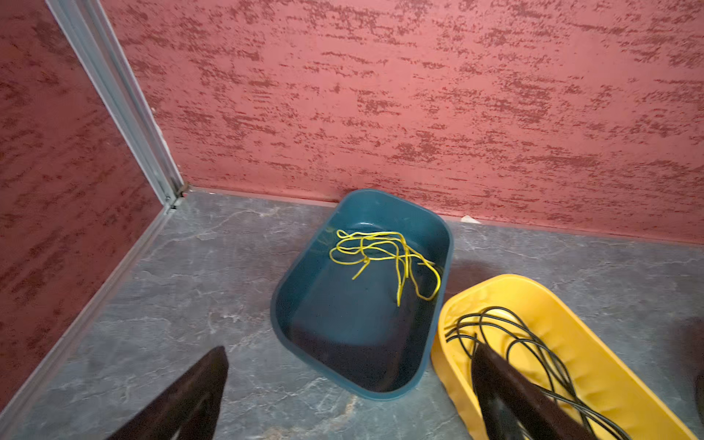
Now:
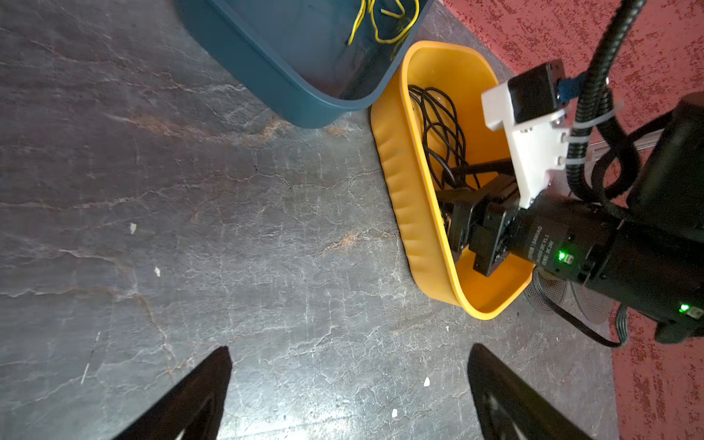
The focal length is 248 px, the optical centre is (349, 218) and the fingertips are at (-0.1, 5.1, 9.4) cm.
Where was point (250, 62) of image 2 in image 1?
[327, 373]
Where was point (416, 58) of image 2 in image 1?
[453, 307]
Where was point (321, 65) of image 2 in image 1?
[380, 332]
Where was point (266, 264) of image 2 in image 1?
out of view
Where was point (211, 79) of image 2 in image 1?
[307, 379]
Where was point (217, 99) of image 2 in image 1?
[311, 394]
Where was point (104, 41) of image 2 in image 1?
[250, 379]
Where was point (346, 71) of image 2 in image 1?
[400, 331]
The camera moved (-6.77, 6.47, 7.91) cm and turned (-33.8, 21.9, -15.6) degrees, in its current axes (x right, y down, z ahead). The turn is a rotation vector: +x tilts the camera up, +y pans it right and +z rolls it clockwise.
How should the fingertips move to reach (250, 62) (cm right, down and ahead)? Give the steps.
In image 1: (327, 373)
Lens distortion: small, but non-square pixels can throw off triangulation
Estimated depth ≈ 16.4 cm
Right of the camera ≈ -6.5 cm
Down from the camera ≈ -9.6 cm
From the fingertips = (right, down, depth) - fingertips = (-6.5, -9.6, 16.4) - (-0.1, 5.1, 9.4) = (-6.4, -14.7, 7.0) cm
Between the fingers? no
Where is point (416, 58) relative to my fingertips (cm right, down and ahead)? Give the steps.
In image 1: (453, 307)
Lens distortion: small, but non-square pixels can throw off triangulation
Estimated depth ≈ 23.3 cm
Right of the camera ≈ 6.4 cm
Down from the camera ≈ -14.1 cm
From the fingertips = (right, down, depth) - fingertips = (6.4, -14.1, 23.3) - (-0.1, 5.1, 9.4) = (6.5, -19.2, 13.9) cm
Between the fingers? no
